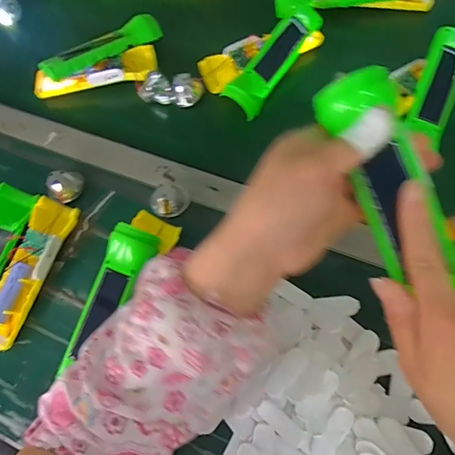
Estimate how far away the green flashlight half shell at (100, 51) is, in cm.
50.8
